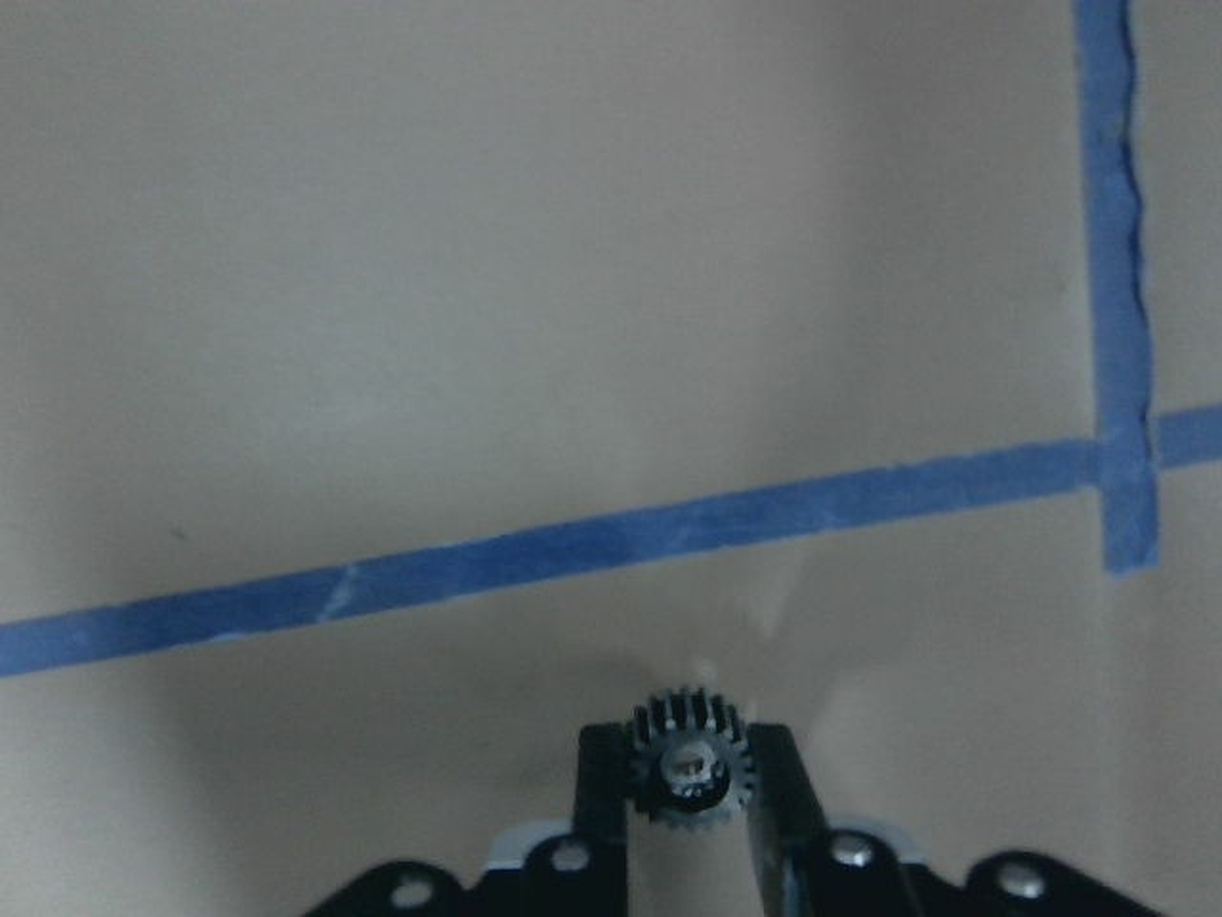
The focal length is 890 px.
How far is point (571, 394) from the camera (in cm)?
14.9
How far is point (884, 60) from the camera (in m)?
0.14
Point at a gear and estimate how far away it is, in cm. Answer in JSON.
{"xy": [694, 772], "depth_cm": 14.0}
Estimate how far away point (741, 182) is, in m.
0.14
